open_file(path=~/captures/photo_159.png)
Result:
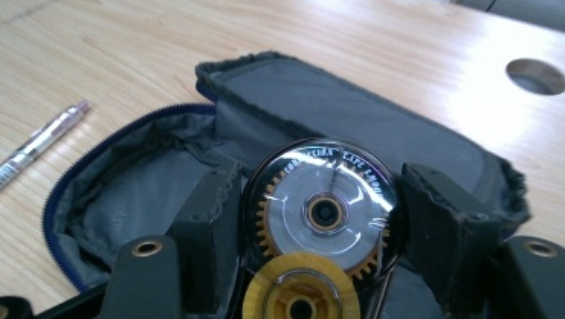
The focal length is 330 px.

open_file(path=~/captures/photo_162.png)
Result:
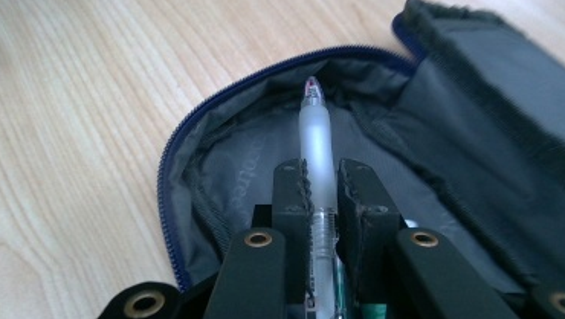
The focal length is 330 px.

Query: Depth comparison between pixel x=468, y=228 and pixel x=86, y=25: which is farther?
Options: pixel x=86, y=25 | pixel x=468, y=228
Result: pixel x=86, y=25
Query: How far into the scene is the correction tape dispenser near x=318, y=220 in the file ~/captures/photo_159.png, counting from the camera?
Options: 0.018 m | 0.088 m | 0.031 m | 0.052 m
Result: 0.088 m
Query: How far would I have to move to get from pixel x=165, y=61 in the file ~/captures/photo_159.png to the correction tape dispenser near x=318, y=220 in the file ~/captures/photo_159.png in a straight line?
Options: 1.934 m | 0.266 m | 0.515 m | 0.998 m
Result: 0.266 m
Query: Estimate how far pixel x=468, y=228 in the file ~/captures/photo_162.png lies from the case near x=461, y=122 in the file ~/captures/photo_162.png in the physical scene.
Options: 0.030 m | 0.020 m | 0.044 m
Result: 0.044 m
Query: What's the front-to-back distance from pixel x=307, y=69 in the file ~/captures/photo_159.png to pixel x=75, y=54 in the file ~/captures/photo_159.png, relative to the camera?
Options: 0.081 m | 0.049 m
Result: 0.049 m
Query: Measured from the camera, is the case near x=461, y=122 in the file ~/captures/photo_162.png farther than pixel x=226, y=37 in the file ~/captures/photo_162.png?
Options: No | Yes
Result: No
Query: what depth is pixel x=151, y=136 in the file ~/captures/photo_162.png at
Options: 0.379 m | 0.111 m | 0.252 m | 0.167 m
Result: 0.167 m
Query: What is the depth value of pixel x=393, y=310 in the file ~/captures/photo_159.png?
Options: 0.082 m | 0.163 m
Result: 0.163 m
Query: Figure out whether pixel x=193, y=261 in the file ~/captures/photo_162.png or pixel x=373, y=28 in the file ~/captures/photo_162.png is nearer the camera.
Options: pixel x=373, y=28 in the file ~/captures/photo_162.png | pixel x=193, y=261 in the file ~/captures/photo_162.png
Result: pixel x=193, y=261 in the file ~/captures/photo_162.png
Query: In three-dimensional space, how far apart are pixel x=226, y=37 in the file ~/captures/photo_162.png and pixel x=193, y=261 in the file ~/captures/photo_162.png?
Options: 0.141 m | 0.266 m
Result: 0.141 m
